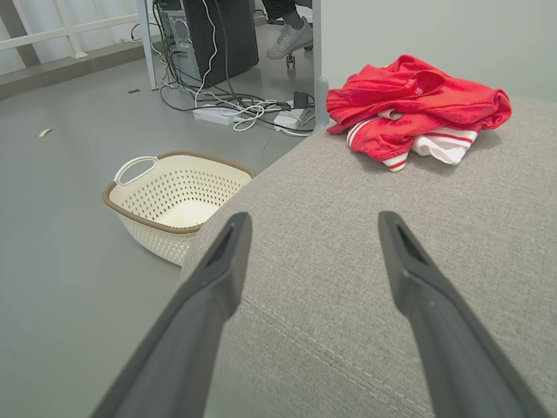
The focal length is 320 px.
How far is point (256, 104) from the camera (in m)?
1.336
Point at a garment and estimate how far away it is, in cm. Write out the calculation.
Location: (408, 108)
Edges: (335, 89), (474, 140)
Size in the image = √((474 - 335)² + (140 - 89)²) = 148 px
True size ≈ 15.4 cm
Depth = focal length · true size / size in the image = 320 · 15.4 / 148 = 33.3 cm
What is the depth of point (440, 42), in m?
0.730
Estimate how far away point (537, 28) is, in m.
0.620
